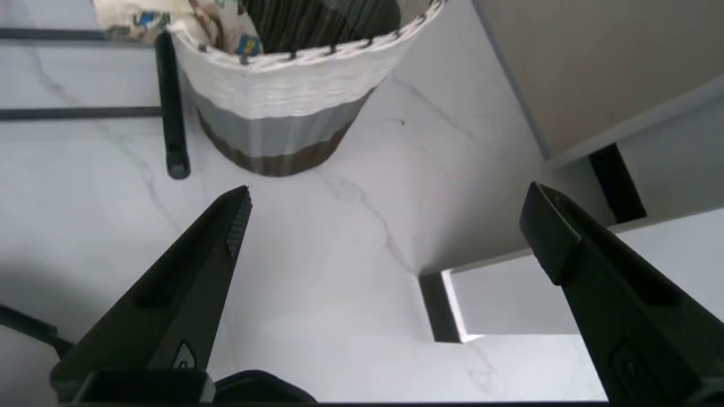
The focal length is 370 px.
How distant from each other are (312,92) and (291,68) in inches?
2.85

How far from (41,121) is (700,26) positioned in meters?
1.31

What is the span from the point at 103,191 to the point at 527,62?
1140 millimetres

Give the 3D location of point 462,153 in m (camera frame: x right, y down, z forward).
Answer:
(0.277, -0.134, 0.988)

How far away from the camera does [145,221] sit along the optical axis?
654 mm

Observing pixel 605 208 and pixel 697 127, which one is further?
pixel 605 208

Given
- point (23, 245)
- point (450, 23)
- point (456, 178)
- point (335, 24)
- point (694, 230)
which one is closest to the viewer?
point (694, 230)

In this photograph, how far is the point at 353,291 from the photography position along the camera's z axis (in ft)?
2.51

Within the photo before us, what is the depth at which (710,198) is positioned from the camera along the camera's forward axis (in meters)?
0.92

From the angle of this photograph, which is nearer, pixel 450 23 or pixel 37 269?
pixel 37 269

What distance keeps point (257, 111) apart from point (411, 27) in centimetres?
20.0

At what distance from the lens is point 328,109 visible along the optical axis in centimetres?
49.6

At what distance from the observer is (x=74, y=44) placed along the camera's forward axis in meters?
0.69

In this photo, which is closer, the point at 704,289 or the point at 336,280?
the point at 704,289

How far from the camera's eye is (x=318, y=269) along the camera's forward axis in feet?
2.46

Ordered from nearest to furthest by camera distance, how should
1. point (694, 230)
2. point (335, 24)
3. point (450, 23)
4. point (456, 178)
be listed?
point (694, 230)
point (335, 24)
point (456, 178)
point (450, 23)

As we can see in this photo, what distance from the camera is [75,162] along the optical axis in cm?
63.8

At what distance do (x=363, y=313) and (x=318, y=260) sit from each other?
145 mm

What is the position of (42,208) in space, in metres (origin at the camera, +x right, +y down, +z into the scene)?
(-0.522, 0.010, 0.597)

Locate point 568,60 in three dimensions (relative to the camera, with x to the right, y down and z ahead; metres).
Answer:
(0.579, -0.393, 1.004)

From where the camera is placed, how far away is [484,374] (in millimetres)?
818

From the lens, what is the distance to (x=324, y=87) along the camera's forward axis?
0.42m

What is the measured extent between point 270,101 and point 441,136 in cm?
65.2
